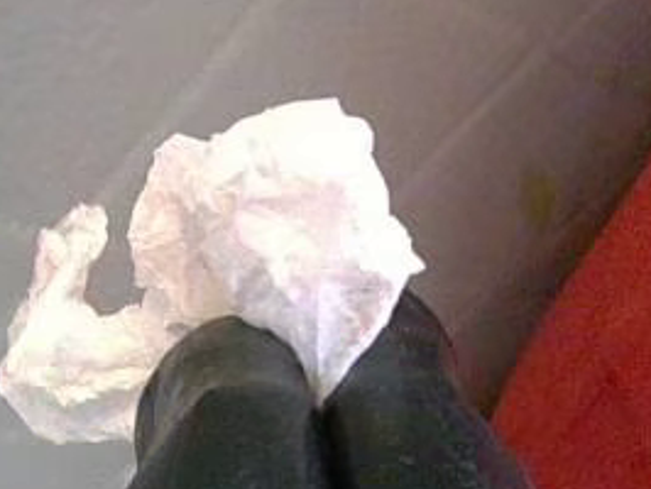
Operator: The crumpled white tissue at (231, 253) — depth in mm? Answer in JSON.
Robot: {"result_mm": 89}
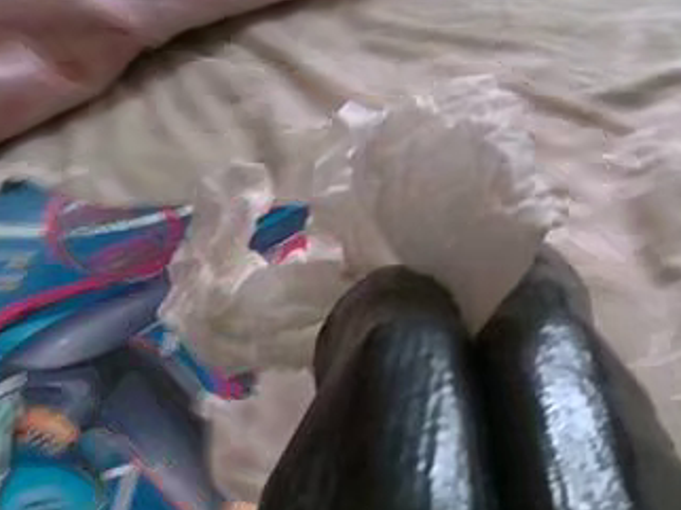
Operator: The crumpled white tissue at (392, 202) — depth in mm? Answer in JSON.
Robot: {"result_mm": 88}
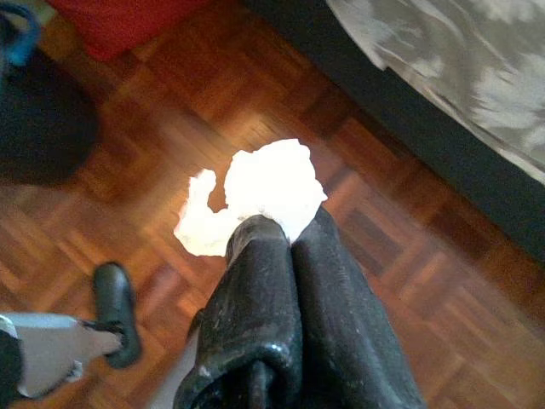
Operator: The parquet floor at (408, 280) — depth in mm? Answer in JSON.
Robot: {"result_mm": 681}
